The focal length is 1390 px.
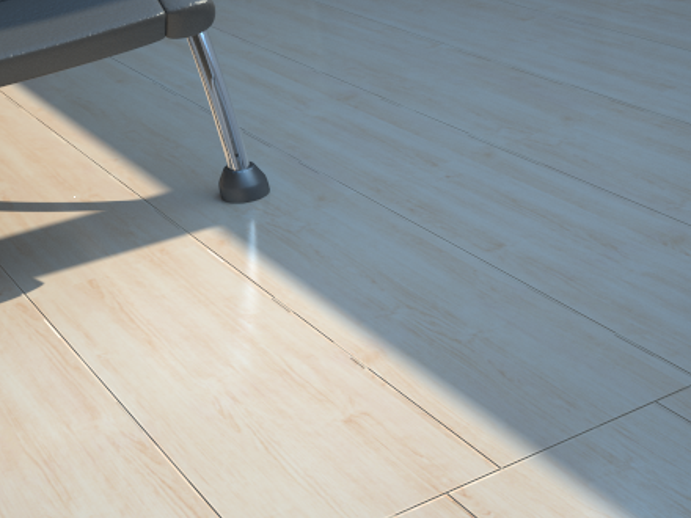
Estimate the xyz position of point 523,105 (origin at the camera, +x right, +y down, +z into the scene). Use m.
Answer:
(0.29, -0.25, 2.28)

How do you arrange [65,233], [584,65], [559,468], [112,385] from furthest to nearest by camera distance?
[584,65] > [65,233] > [112,385] > [559,468]

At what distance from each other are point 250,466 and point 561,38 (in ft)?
4.71

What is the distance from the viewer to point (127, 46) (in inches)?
68.5

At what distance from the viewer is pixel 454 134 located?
2197 millimetres

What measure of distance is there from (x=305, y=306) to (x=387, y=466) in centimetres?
37

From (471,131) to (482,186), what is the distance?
0.76 feet

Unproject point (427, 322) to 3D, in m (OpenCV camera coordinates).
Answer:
(0.10, 0.07, 1.63)

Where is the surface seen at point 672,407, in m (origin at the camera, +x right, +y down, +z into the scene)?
(0.32, 0.15, 1.41)

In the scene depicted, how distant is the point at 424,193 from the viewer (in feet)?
6.52

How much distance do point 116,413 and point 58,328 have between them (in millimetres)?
246

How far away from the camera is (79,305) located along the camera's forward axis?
5.87ft

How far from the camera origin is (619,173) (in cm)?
197

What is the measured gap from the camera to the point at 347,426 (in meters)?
1.45

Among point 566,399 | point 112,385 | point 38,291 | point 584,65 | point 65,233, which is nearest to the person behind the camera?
point 566,399

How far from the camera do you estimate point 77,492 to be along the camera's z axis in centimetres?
140

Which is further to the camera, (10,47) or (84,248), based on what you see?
(84,248)

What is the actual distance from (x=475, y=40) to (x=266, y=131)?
549 mm

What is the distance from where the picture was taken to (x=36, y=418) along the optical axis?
1.54 m

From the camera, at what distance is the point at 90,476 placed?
1.42 m

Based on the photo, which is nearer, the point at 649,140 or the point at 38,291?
the point at 38,291

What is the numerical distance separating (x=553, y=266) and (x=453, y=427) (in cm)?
38

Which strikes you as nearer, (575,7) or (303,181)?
(303,181)
